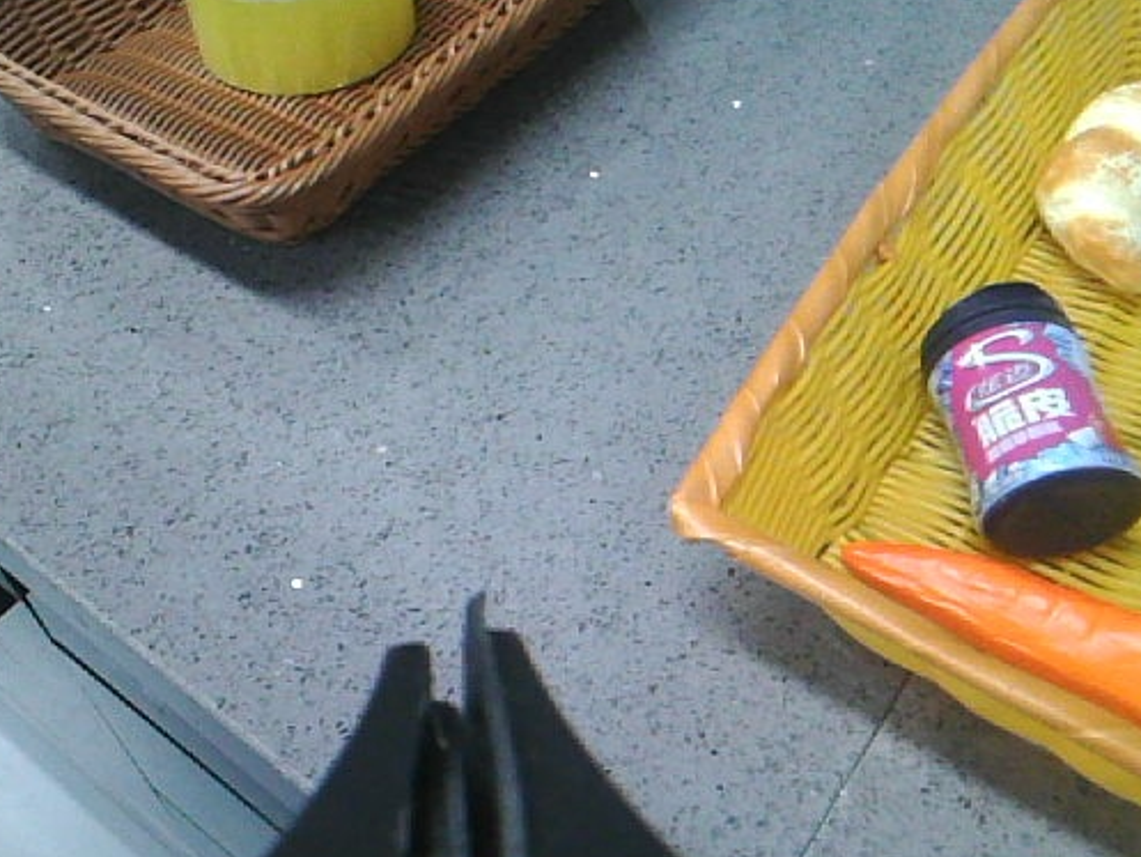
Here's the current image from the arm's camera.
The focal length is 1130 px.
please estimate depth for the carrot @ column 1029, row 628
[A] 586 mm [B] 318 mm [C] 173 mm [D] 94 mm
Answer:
B
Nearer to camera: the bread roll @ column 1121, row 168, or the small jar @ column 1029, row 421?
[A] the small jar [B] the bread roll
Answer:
A
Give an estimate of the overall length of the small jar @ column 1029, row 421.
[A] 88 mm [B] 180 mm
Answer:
A
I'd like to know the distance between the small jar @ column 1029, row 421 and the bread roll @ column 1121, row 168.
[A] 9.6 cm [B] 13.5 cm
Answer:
B
